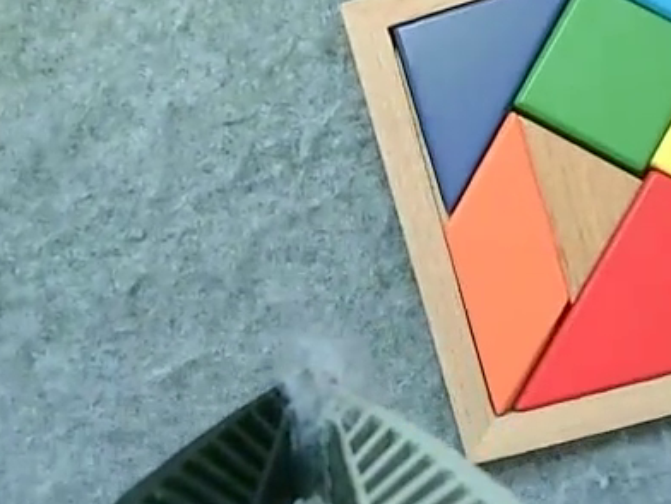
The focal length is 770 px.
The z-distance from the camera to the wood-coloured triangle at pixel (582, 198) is 7.3 in.
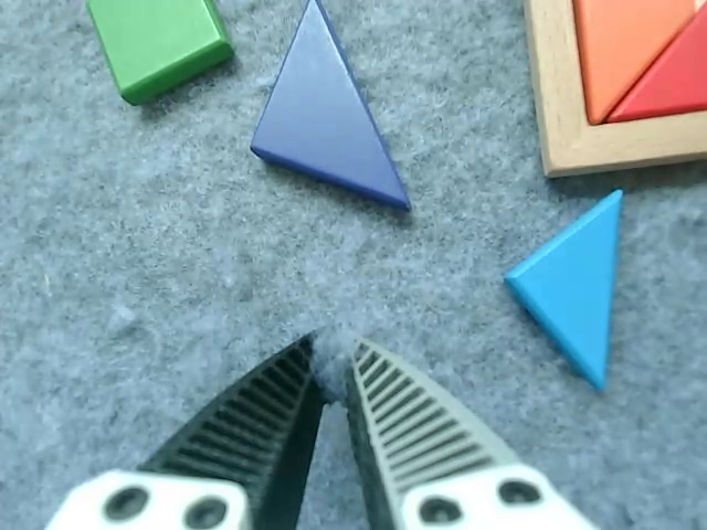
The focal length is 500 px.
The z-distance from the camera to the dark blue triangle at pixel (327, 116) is 5.2 in.
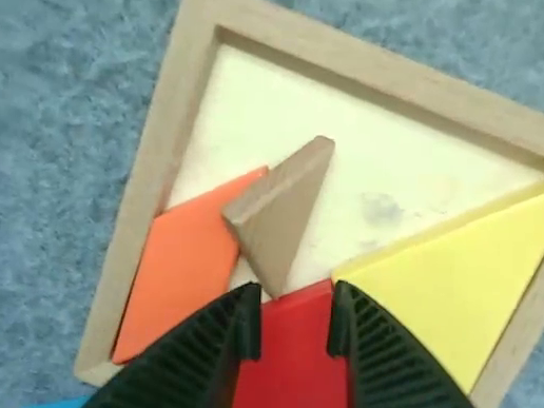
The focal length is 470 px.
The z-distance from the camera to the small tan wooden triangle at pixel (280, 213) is 4.8 in.
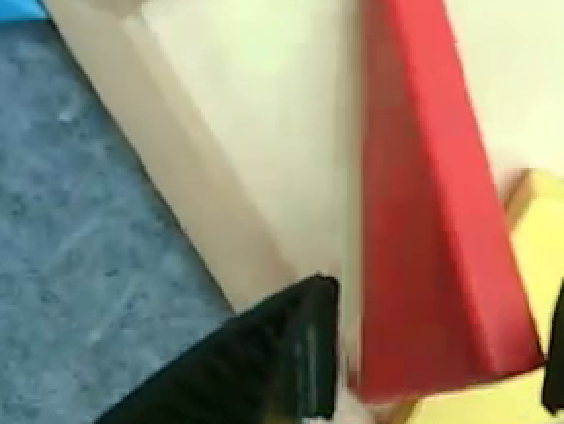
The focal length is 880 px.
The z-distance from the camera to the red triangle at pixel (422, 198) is 4.8 in.
